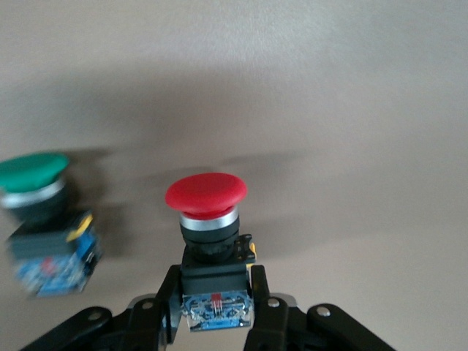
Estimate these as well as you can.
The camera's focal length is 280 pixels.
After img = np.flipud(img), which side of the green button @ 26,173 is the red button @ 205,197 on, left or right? Right.
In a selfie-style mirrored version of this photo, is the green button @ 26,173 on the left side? No.
